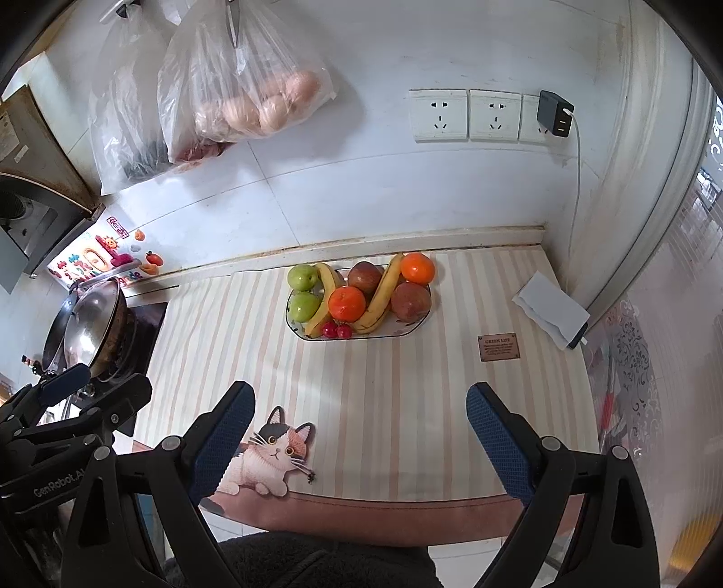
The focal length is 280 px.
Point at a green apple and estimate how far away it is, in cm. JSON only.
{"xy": [302, 276], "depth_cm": 50.7}
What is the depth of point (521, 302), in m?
0.454
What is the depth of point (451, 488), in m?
0.335
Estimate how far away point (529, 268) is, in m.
0.498
